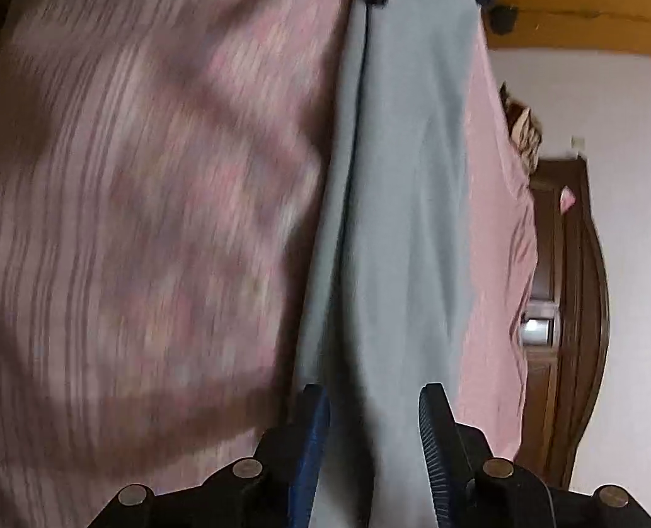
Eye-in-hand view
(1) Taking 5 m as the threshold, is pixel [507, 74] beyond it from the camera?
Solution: No
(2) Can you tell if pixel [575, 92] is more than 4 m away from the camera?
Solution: No
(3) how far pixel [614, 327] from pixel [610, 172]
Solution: That's roughly 1.09 m.
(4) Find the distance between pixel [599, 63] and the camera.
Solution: Estimated at 2.17 m.
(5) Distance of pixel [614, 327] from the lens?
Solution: I'd estimate 2.04 m.
